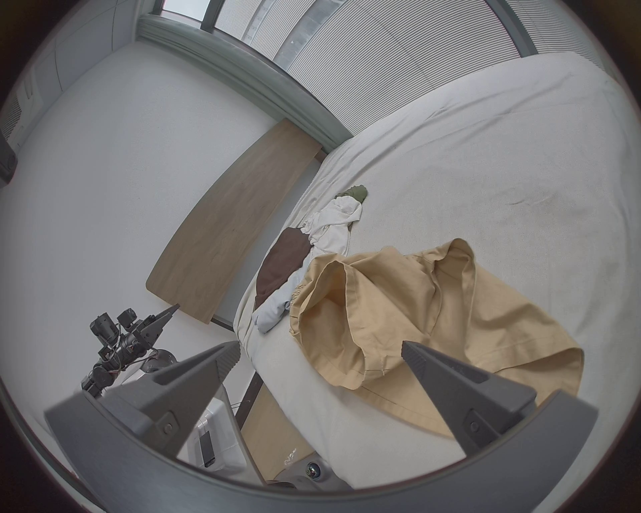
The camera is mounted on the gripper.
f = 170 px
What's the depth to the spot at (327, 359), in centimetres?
about 23.9 centimetres
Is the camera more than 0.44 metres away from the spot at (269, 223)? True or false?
true
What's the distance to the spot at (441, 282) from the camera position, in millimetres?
about 209 millimetres
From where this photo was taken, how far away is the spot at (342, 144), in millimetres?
about 1156 millimetres
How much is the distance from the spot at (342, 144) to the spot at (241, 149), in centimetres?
about 73.3 centimetres
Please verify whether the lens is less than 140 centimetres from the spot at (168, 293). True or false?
true
